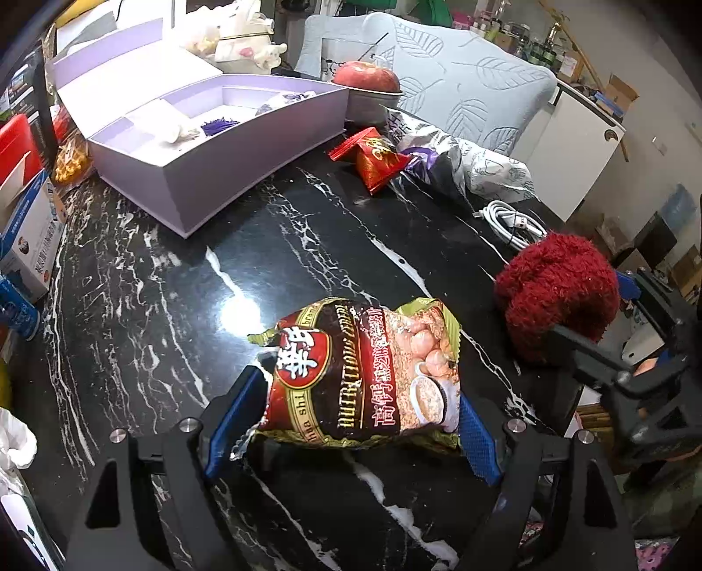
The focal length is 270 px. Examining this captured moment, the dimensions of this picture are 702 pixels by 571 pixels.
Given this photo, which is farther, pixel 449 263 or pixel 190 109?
pixel 190 109

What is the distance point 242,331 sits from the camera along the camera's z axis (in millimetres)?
131

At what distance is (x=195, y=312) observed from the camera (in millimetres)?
132

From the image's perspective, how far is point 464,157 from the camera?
211mm

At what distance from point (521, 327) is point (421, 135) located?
0.185 meters

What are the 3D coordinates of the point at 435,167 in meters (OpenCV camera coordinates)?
(0.068, -0.103, 0.190)

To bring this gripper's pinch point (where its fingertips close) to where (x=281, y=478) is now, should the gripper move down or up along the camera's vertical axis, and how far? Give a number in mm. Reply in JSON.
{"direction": "down", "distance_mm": 45}

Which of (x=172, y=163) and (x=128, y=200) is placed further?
(x=128, y=200)

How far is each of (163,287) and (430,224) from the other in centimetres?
19.4

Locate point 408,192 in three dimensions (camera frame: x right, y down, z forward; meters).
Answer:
(0.050, -0.090, 0.217)

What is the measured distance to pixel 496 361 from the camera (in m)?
0.141

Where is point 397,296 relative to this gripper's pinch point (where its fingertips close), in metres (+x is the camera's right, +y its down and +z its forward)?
(0.028, -0.035, 0.026)

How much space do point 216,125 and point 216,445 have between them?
1.080ft

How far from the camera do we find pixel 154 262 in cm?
14.5

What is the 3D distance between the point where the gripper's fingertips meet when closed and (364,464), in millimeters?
49

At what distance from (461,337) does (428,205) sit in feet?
0.390

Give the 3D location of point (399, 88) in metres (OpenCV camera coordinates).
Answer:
(0.058, -0.247, 0.246)

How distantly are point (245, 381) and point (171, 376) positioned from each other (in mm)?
57

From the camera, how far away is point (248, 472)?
0.095 m

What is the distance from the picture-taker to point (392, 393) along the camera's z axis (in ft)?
0.271

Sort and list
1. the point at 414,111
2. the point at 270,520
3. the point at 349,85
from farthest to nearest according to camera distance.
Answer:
1. the point at 414,111
2. the point at 349,85
3. the point at 270,520

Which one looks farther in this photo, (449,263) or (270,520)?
(449,263)

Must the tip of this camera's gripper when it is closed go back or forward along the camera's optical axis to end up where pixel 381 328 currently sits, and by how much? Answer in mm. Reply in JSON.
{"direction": "back", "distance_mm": 34}

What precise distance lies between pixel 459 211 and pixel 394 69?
466 mm

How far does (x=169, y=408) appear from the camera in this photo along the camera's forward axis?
0.102 m

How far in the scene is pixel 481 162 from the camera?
0.184 meters

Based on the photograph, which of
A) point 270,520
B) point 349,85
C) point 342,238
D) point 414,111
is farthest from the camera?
point 414,111
